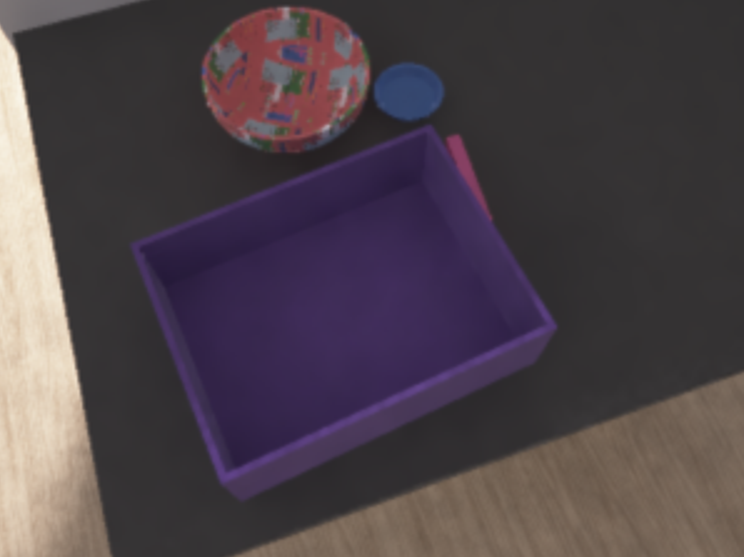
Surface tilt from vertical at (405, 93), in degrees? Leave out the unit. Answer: 90
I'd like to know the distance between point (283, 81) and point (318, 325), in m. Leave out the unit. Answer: 0.352
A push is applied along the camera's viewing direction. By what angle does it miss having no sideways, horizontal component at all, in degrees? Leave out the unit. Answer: 25
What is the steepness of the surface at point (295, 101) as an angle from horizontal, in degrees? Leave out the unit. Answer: 0
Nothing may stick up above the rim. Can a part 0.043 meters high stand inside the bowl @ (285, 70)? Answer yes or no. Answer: yes
